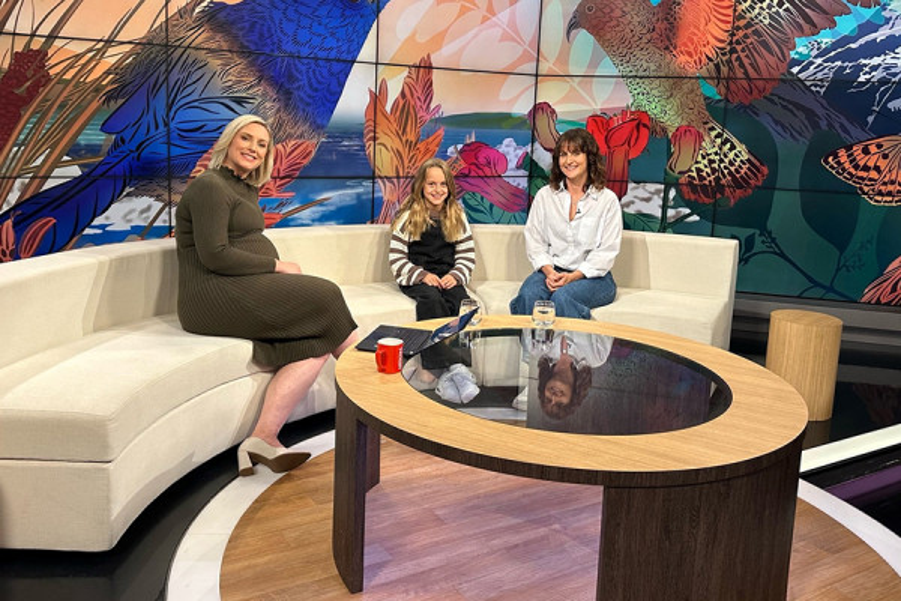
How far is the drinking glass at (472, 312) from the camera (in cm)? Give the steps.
Edge pixels: (472, 299), (472, 322)
True size ≈ 8.7 cm
Size in the image = 322 − 299 = 23 px
Focal length ≈ 900 px
Distance from the camera = focal length × true size ÷ size in the image = 900 × 8.7 ÷ 23 = 340.4 cm
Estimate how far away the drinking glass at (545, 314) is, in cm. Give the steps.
Edge pixels: (543, 300), (543, 328)
True size ≈ 10.6 cm
Size in the image = 328 − 300 = 28 px
Distance from the camera = focal length × true size ÷ size in the image = 900 × 10.6 ÷ 28 = 340.7 cm
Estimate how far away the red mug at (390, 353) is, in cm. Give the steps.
Edge pixels: (389, 337), (389, 374)
True size ≈ 11.7 cm
Size in the image = 374 − 337 = 37 px
Distance from the camera = focal length × true size ÷ size in the image = 900 × 11.7 ÷ 37 = 284.6 cm
